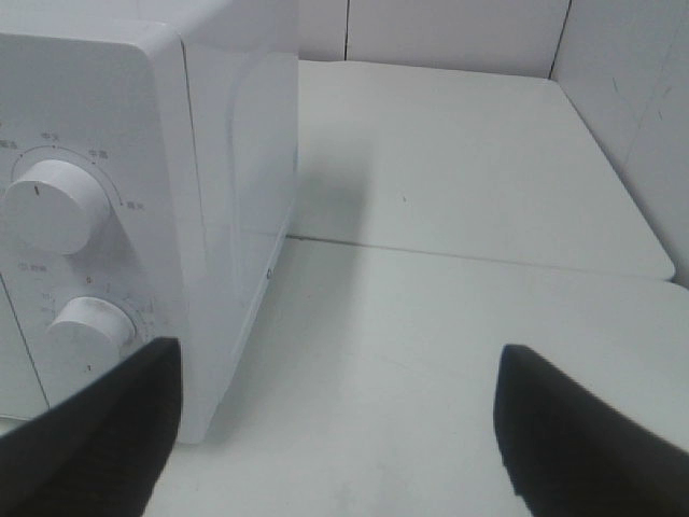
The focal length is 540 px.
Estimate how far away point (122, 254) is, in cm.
25.0
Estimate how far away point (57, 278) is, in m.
0.263
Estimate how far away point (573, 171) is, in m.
0.695
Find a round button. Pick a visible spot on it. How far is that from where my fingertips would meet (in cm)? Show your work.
Where the fingertips would meet: pixel (346, 378), depth ≈ 12.0 cm
Round button: pixel (56, 207), depth ≈ 21.9 cm
Forward = object depth − fingertip depth = 21.9 − 12.0 = 9.9 cm
Right of the fingertips ≈ -11.7 cm
Down from the fingertips ≈ -4.4 cm
Distance = √(forward² + right² + down²) = √(9.9² + (-11.7)² + (-4.4)²) = 15.9 cm
